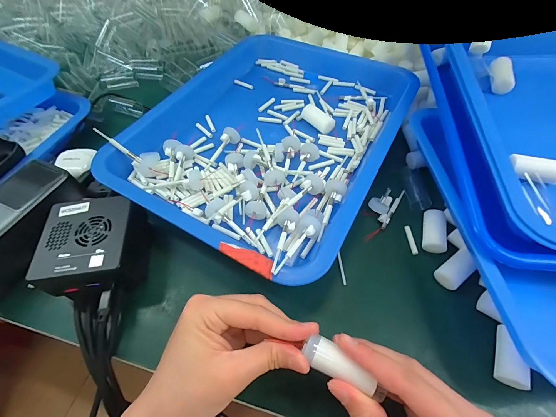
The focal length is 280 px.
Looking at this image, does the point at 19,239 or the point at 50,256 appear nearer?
the point at 50,256

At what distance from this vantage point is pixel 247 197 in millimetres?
272

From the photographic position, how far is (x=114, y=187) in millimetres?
257

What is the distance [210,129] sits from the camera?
0.348 m

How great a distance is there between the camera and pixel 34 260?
22.5 cm

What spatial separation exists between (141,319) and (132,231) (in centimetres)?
8.6

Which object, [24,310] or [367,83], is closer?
[24,310]

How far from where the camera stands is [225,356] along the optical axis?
17.5 cm

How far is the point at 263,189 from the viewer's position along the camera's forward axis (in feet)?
0.940

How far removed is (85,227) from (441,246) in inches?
12.79

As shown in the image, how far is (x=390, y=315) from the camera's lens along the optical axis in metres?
0.244

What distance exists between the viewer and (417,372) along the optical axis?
16.3 cm

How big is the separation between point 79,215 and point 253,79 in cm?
28.7

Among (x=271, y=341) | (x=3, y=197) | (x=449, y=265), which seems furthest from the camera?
(x=3, y=197)

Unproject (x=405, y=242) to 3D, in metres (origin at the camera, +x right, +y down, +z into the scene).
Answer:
(0.128, 0.034, 0.279)

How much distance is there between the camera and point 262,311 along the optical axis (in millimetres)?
186

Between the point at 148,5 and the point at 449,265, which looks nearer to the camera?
the point at 449,265

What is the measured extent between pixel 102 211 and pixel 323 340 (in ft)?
0.713

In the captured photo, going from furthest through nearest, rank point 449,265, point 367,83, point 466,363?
point 367,83 > point 449,265 > point 466,363

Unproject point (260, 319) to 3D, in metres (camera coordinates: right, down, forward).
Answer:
(-0.012, 0.073, 0.182)

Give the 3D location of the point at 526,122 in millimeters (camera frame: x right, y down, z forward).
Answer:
(279, -97, 311)

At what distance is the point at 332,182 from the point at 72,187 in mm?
269

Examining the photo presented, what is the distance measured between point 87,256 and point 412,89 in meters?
0.386
